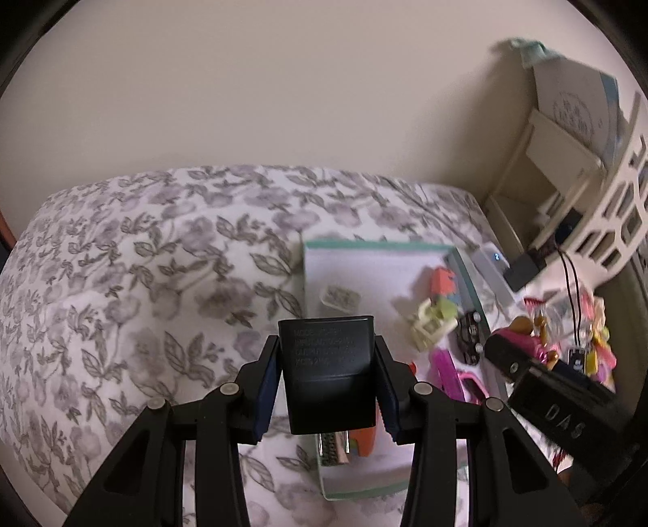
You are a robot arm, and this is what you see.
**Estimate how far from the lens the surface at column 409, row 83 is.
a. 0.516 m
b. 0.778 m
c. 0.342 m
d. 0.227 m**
c

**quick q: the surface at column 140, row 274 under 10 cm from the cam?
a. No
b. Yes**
a

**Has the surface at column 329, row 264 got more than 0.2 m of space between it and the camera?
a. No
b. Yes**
b

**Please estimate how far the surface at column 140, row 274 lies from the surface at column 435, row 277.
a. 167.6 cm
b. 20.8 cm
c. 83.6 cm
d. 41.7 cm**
d

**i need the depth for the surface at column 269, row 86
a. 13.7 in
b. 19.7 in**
a

